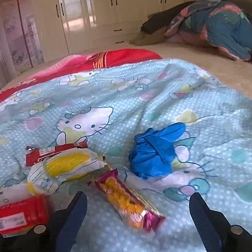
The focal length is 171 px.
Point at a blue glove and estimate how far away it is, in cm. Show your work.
Location: (155, 150)
Endpoints: (134, 141), (176, 155)
Apparent span = √((176 - 134)² + (155 - 141)²) = 44 px
Real span ≈ 5.2 cm
Distance = focal length · real span / apparent span = 171 · 5.2 / 44 = 20.2 cm
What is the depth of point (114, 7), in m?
1.852
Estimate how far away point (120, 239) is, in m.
0.123
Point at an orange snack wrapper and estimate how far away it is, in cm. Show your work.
Location: (129, 201)
Endpoints: (118, 212), (137, 193)
Apparent span = √((137 - 118)² + (212 - 193)²) = 27 px
Real span ≈ 2.3 cm
Distance = focal length · real span / apparent span = 171 · 2.3 / 27 = 14.6 cm
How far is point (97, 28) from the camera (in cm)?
201.5
